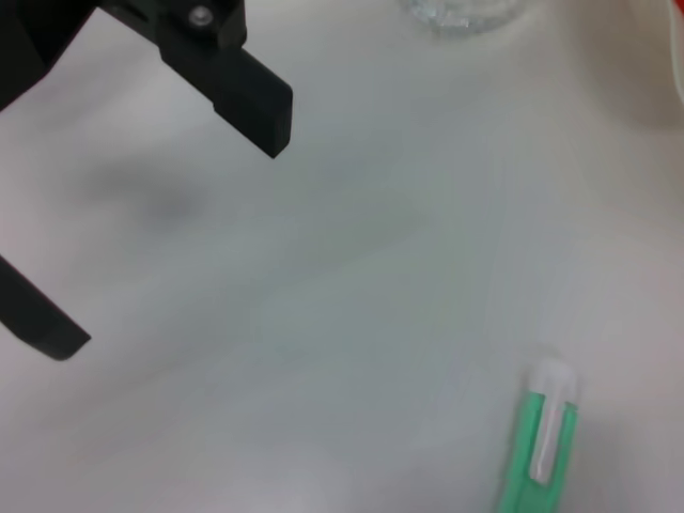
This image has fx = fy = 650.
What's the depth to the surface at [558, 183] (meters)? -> 0.230
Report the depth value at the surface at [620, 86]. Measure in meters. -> 0.242
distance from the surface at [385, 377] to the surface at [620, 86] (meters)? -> 0.140
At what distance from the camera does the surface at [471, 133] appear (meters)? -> 0.240
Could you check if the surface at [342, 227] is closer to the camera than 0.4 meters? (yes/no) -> yes
